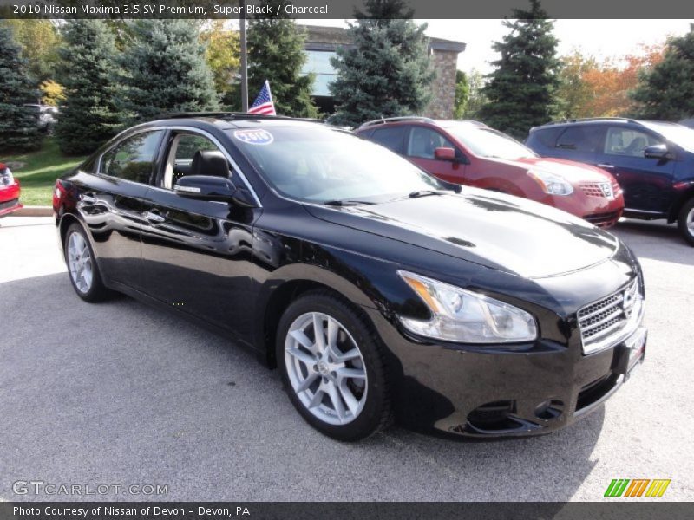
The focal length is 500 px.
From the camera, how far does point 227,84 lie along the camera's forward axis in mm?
22516

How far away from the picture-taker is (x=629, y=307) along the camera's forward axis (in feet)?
7.95

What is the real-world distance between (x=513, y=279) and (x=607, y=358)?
57 centimetres

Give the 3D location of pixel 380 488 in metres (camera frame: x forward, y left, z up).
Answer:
(2.21, -0.15, -1.01)

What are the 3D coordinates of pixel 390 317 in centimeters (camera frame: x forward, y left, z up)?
(217, -19, -25)

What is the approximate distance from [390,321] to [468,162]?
4.95 meters

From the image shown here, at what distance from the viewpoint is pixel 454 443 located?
2.55m

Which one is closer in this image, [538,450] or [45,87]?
[538,450]

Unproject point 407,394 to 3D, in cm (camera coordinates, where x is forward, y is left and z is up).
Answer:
(220, -26, -59)

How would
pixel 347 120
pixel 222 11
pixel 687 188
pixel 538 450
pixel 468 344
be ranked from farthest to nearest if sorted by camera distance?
1. pixel 222 11
2. pixel 347 120
3. pixel 687 188
4. pixel 538 450
5. pixel 468 344

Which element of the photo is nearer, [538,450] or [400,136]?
[538,450]

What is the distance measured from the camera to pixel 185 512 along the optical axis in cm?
208

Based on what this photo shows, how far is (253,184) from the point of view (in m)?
2.91

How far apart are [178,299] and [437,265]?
1999mm

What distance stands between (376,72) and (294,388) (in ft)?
53.1

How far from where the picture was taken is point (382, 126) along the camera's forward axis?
7.88 metres

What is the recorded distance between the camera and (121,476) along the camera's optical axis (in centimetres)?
227

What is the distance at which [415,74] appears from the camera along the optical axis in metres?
16.9

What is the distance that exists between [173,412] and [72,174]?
9.90ft

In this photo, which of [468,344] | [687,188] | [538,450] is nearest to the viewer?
[468,344]

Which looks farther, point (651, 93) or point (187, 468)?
point (651, 93)

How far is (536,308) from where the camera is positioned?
6.64 feet

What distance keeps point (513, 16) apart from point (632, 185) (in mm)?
16978
